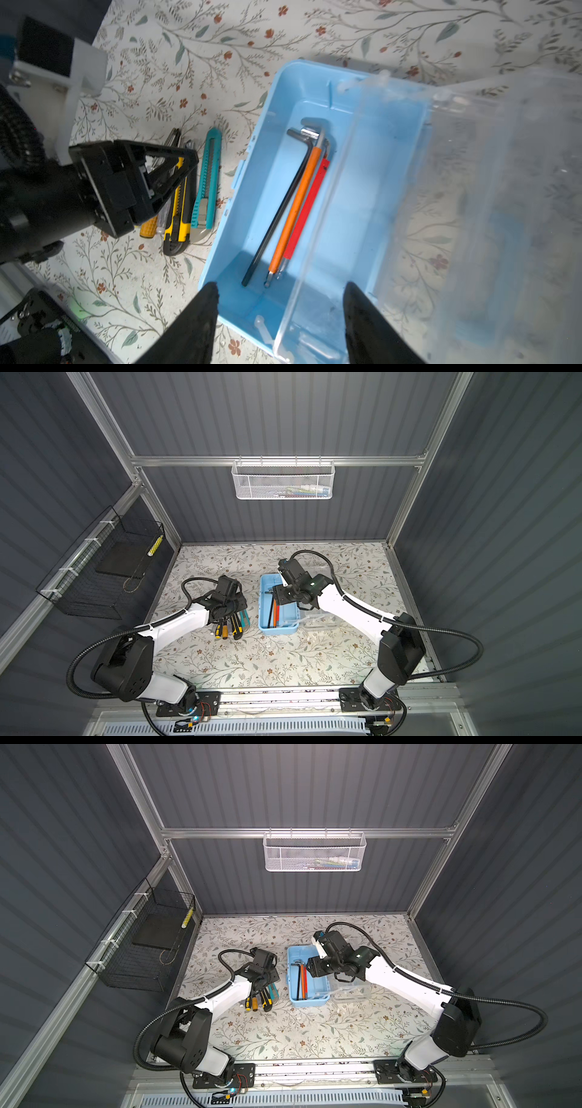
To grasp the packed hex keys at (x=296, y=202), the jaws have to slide right.
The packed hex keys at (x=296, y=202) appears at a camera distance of 10.1 inches.
